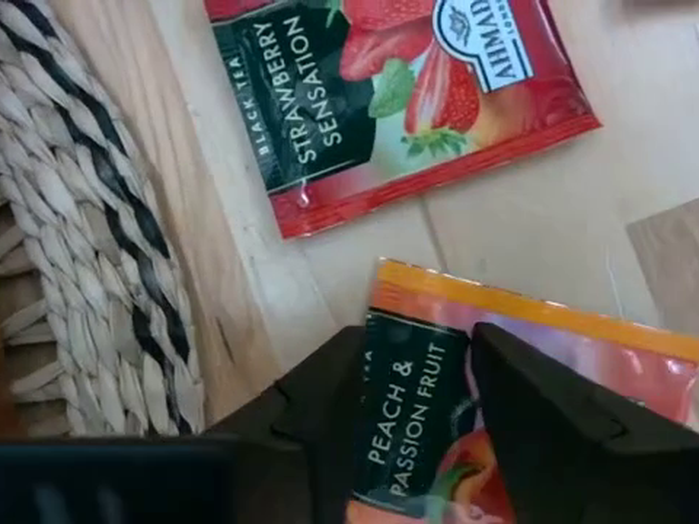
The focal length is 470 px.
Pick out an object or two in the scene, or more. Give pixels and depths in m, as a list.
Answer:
- peach tea sachet [418, 387]: 0.098 m

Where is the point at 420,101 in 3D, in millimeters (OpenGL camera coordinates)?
(14, 32, -94)

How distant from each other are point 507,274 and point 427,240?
0.018 metres

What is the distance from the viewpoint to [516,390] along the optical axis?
3.12 inches

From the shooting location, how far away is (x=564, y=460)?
0.064m

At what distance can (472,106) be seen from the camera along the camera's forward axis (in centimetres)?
9.4

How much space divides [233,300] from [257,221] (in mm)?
17

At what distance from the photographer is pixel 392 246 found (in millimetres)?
96

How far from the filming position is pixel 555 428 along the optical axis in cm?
6.5

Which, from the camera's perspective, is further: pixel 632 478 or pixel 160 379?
pixel 160 379

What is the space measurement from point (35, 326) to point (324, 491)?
2.70 inches

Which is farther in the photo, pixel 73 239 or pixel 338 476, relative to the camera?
pixel 73 239

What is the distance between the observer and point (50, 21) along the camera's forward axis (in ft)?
0.320

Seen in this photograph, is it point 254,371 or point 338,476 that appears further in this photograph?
point 254,371

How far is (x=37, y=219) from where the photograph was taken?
97 millimetres

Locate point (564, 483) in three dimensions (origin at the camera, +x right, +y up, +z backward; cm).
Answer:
(3.0, -3.1, -6.4)

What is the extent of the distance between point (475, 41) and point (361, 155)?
32mm

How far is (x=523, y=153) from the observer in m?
0.094
